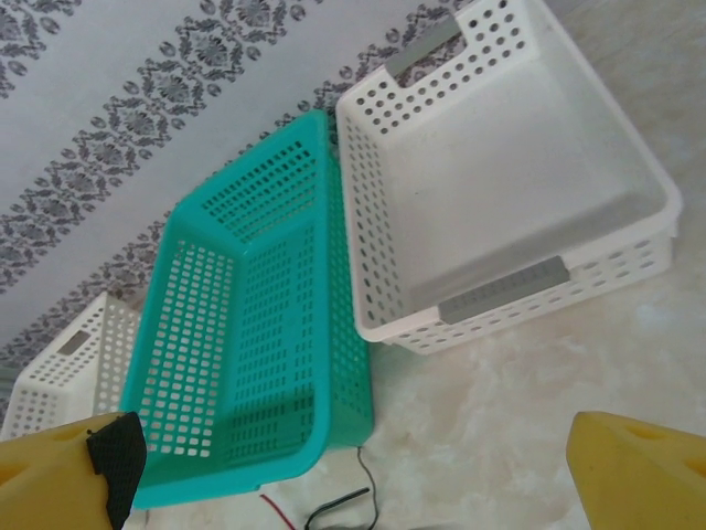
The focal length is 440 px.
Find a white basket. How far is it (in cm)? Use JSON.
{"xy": [509, 199], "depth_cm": 37.8}
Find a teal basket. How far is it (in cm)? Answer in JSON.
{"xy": [248, 375], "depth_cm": 48.3}
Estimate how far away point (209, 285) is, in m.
0.54
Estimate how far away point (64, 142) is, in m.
0.48
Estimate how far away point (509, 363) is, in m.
0.32
